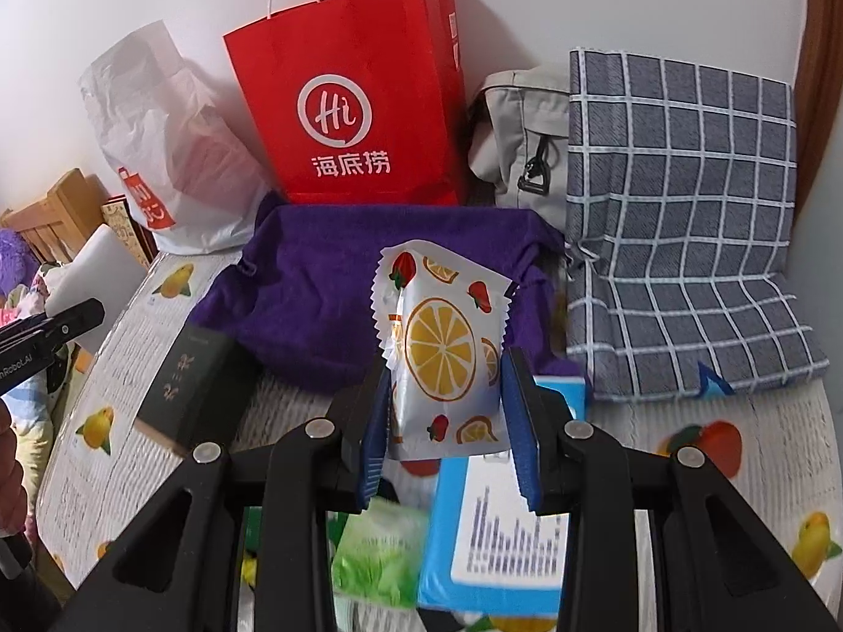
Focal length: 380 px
> Measuring sideways from the checked grey cloth @ [682, 168], which edge of the frame, right or left, could a ruler reach in the shortest distance?
right
> If the purple towel @ [293, 302] were pushed directly toward the centre of the photo, which way would it move in the image, right or left?
right
